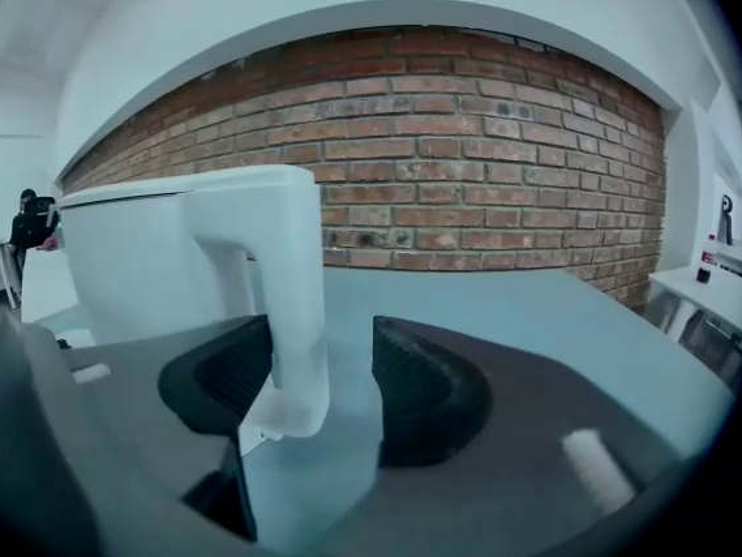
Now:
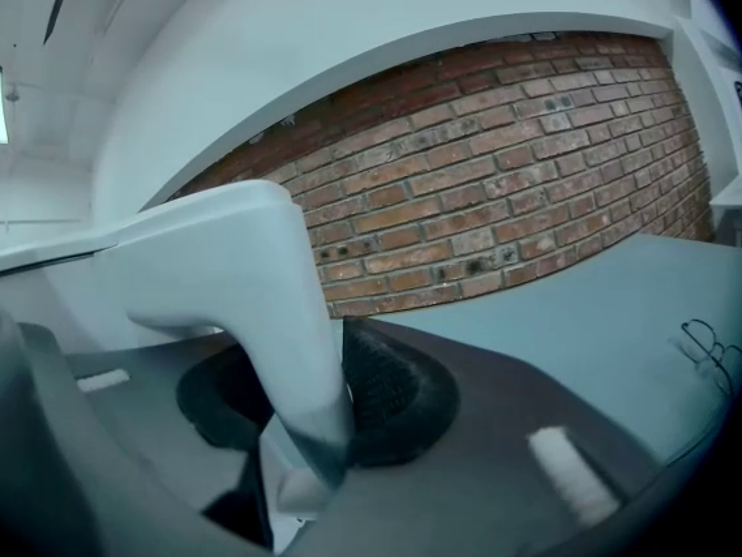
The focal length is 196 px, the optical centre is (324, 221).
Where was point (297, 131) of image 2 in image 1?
[243, 75]
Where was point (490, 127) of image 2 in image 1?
[424, 111]
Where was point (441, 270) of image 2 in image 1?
[333, 234]
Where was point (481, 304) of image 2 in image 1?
[362, 276]
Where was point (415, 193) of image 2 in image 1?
[327, 156]
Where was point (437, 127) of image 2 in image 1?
[368, 98]
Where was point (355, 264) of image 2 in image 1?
hidden
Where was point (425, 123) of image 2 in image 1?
[358, 91]
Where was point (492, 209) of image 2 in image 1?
[397, 190]
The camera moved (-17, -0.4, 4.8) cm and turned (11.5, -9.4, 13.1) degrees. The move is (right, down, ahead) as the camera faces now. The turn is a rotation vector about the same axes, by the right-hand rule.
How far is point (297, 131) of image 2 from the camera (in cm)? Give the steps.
In image 1: (243, 75)
Lens distortion: too large to triangulate
Depth ≈ 61.6 cm
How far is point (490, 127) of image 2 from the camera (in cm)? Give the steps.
In image 1: (424, 111)
Lens distortion: too large to triangulate
Depth ≈ 39.2 cm
